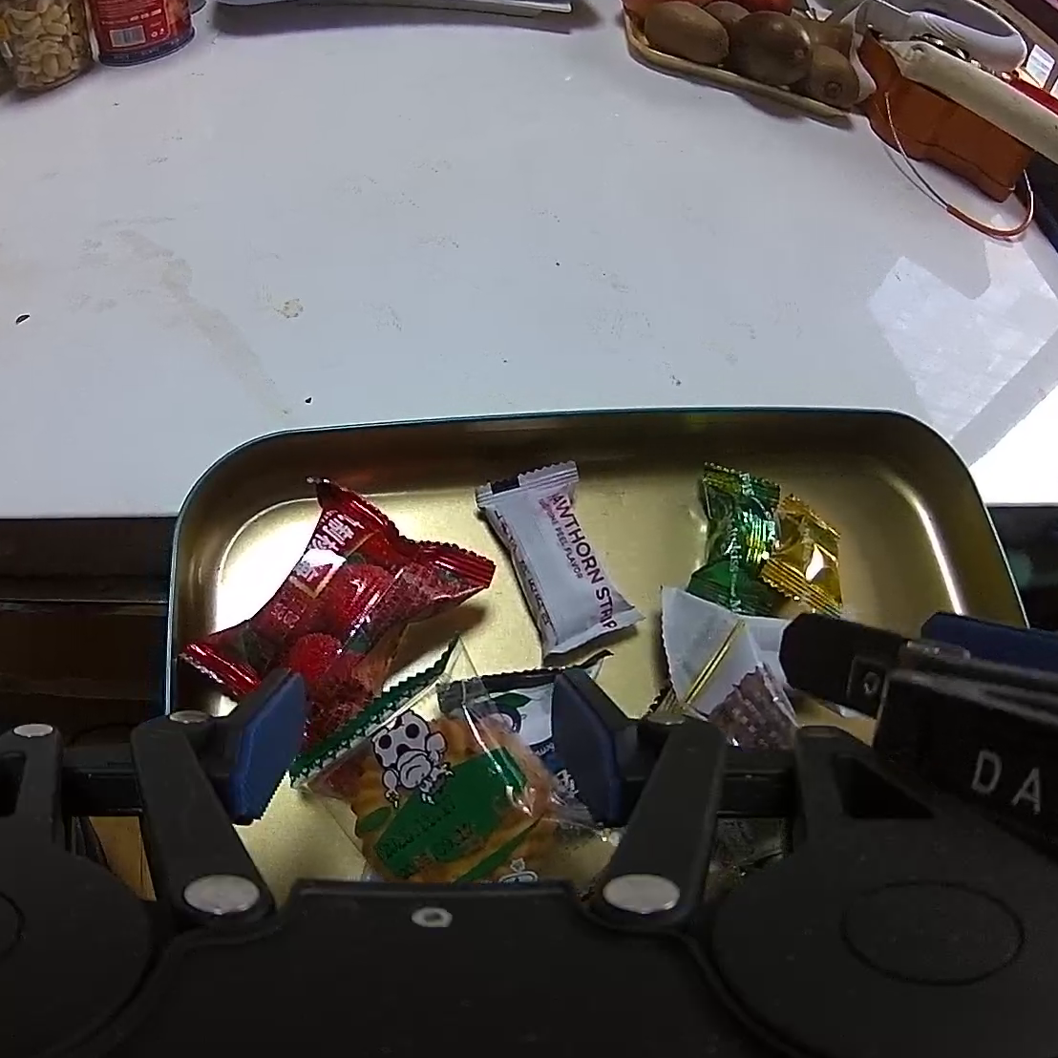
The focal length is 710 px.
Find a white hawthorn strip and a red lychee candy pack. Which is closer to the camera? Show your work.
White hawthorn strip: at (561, 554), depth ≈ 23.2 cm
Red lychee candy pack: at (352, 603), depth ≈ 19.6 cm
Comparison: 19.6 < 23.2
Closer: red lychee candy pack
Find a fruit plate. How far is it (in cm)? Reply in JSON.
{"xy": [732, 29], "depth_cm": 40.3}
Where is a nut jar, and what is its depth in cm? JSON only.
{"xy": [37, 10], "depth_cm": 33.2}
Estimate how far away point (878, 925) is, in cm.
4.8
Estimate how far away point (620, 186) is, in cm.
35.8
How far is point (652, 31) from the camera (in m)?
0.42
